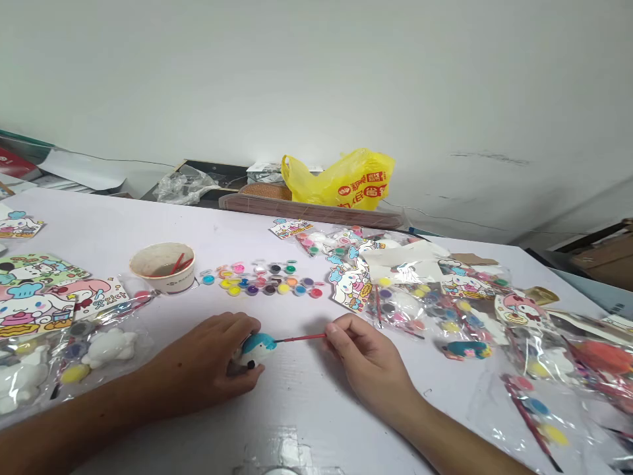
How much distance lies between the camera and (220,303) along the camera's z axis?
0.273 meters

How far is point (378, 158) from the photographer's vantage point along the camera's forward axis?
59.5 cm

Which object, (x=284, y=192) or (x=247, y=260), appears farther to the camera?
(x=284, y=192)

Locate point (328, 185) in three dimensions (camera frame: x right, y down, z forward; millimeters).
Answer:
(28, -187, 581)

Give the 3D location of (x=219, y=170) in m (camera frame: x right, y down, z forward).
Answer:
(-0.410, -0.380, 0.810)

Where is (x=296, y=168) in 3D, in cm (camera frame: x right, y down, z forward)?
(-5.9, -25.8, 58.5)

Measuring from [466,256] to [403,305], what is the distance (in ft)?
0.845

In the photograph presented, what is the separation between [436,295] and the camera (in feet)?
1.283

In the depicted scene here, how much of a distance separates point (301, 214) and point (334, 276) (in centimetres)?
20.8

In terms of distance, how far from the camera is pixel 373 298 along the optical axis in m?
0.358

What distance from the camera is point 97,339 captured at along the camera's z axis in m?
0.178

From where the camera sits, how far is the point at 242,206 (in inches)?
17.43

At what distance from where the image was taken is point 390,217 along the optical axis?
0.499 meters

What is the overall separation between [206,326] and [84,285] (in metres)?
0.173

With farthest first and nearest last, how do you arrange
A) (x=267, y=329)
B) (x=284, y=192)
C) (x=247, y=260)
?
(x=284, y=192) > (x=247, y=260) > (x=267, y=329)

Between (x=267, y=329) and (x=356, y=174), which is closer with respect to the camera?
(x=267, y=329)

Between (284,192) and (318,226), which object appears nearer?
(318,226)

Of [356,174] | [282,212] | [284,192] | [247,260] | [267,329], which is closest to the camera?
[267,329]

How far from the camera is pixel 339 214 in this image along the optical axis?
0.481m

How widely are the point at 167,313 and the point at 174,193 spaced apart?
50.3 centimetres

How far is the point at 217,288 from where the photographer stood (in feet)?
0.948

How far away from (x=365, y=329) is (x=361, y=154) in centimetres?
56.0

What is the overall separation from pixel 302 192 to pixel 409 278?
0.382 m
